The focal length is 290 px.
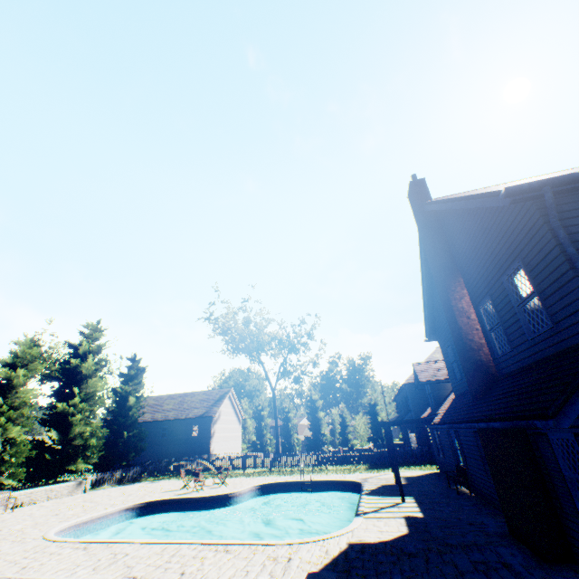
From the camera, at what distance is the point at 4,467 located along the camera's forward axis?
1773 cm

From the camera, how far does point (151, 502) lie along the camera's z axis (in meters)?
16.4

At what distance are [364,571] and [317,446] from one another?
50595 mm

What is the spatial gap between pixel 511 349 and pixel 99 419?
84.0 metres

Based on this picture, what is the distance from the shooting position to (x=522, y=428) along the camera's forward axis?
4805 millimetres

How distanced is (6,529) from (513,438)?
64.0 feet

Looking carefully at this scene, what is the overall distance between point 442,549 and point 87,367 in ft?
90.4

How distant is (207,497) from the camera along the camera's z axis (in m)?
16.7

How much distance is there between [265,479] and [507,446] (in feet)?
61.1

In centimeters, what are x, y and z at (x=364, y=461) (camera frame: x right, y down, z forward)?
(661, 1527, 2566)

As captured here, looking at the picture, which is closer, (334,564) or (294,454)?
(334,564)

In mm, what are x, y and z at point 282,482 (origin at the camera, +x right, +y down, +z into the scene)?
(-469, 13365, 20031)

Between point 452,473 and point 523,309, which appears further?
point 452,473

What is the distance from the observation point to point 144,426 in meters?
43.2

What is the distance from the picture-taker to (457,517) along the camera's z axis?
9984 millimetres

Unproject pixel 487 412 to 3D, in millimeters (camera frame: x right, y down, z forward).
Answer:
(4673, 2919, 6844)

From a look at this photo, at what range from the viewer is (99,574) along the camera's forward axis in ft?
24.1

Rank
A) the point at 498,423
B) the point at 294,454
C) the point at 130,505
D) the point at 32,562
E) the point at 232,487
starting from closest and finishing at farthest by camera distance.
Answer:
the point at 498,423 → the point at 32,562 → the point at 130,505 → the point at 232,487 → the point at 294,454

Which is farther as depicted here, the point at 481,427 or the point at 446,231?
the point at 446,231

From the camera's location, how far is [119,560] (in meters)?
8.18

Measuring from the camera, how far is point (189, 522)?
1616 centimetres

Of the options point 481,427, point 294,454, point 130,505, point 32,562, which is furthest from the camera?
point 294,454

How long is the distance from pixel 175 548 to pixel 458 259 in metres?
13.0
